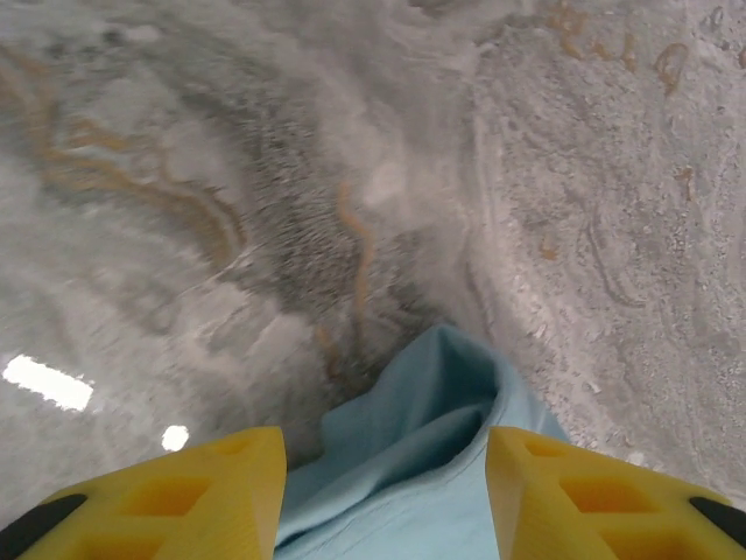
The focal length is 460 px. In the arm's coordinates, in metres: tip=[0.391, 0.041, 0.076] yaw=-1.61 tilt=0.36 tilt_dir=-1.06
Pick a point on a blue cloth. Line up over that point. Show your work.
Blue cloth: at (394, 490)
Spot straight below the gripper: (328, 344)
Offset right in the picture ≈ 0.008 m
Offset up in the picture ≈ -0.025 m
Picture right, in the arm's axes = (cos(yaw), sin(yaw)) = (cos(-1.61), sin(-1.61)) = (-0.039, -0.999)
Picture up, in the arm's axes = (-sin(yaw), cos(yaw)) = (0.999, -0.039)
Move = offset right × picture right + offset up × picture up = 0.008 × (-0.039, -0.999) + (-0.025) × (0.999, -0.039) = (-0.025, -0.007) m
Target = tip + move = (0.391, 0.041) + (-0.025, -0.007) = (0.366, 0.034) m
Length of the move = √((-0.025)² + (-0.007)²) = 0.026 m
Already lined up (within 0.02 m)? 0.026 ≥ 0.02, so no
